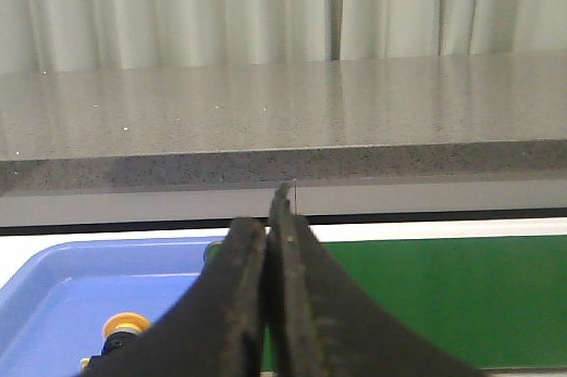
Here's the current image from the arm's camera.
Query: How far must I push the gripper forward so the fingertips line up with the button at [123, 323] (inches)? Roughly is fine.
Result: ~9 inches
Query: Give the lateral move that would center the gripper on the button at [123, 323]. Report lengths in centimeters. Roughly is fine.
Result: Left: 11 centimeters
